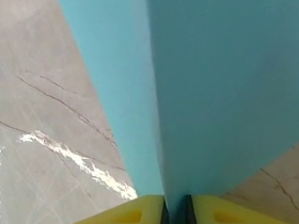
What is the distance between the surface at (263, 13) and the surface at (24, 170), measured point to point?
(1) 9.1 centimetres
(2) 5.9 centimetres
(1)
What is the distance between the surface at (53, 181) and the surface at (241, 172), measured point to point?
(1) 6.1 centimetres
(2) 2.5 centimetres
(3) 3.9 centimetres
(1)
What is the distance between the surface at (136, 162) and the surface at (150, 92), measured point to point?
2.1 centimetres
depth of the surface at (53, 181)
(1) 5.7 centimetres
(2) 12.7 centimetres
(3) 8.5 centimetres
(2)
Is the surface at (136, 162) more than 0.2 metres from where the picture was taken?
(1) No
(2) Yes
(1)
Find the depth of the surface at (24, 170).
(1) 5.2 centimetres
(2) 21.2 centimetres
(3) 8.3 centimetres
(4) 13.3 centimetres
(4)
